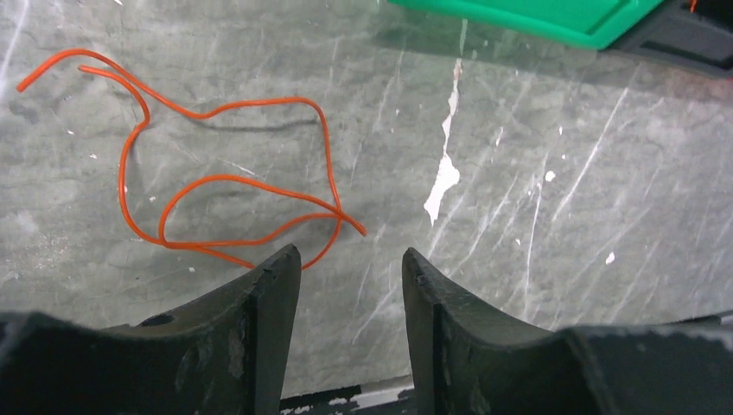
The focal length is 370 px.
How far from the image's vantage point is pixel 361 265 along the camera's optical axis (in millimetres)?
202

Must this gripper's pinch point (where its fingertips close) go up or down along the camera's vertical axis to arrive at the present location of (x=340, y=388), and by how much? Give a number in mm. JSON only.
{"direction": "down", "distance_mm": 88}

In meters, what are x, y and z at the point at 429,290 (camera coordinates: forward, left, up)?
(0.099, -0.017, -0.021)

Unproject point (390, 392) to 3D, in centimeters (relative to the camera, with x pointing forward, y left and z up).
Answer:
(23.6, -1.6, -11.6)

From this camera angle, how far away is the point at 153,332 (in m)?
0.06

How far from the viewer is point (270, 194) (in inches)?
6.76

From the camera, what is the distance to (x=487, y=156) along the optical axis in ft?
0.70

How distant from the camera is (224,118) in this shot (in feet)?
0.51

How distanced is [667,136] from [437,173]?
201mm

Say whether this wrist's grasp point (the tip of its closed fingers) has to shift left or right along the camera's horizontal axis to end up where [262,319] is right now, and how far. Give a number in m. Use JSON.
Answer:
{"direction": "left", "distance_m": 0.020}

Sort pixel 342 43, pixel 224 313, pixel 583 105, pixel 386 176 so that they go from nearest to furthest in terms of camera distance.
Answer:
1. pixel 224 313
2. pixel 342 43
3. pixel 386 176
4. pixel 583 105

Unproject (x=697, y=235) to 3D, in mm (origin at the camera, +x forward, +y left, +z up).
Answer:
(330, -297, -23)

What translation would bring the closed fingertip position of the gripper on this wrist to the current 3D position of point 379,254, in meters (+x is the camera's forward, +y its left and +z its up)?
(0.055, -0.014, -0.007)

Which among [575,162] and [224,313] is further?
[575,162]

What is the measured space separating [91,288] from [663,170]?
37.3cm

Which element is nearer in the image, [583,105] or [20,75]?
[20,75]

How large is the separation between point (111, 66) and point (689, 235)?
1.415 ft

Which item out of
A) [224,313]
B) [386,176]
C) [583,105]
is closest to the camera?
[224,313]

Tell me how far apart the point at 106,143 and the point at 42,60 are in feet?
0.11

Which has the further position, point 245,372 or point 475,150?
point 475,150

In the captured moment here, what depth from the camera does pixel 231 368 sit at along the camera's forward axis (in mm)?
74

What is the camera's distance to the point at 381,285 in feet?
0.69

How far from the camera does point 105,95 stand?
0.14 meters

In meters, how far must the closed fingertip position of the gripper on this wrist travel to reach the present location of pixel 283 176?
0.05

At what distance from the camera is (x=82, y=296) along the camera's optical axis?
15.3 cm

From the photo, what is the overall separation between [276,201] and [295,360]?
91mm
